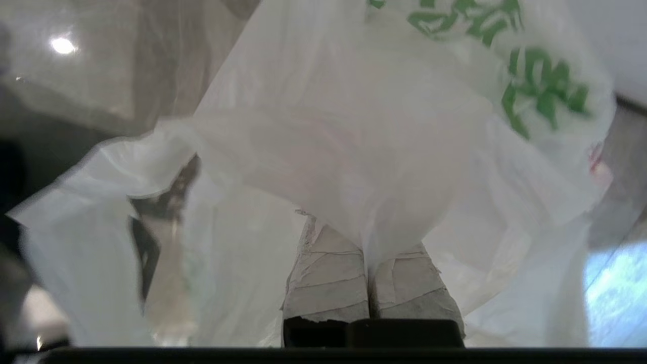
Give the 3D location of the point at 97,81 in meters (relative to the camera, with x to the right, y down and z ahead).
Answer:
(-0.355, -0.156, 0.504)

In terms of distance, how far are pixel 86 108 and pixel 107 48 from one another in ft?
0.334

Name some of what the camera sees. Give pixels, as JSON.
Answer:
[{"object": "trash bag", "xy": [353, 151]}]

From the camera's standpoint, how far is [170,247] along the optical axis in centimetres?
63.0

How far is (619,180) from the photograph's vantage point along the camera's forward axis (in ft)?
2.820

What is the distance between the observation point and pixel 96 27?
1.574 ft

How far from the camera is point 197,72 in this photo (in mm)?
533

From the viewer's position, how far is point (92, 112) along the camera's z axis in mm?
518

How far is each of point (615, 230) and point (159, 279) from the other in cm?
120.2

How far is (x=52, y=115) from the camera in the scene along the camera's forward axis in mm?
507

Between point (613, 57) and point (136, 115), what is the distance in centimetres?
97.8

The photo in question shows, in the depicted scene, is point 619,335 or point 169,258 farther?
point 619,335

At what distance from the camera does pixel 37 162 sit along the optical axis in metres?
0.523

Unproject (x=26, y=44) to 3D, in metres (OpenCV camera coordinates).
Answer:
(-0.431, -0.198, 0.468)

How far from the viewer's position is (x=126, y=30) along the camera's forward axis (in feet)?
1.607

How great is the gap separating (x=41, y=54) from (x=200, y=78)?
220mm

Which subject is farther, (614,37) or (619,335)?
(619,335)
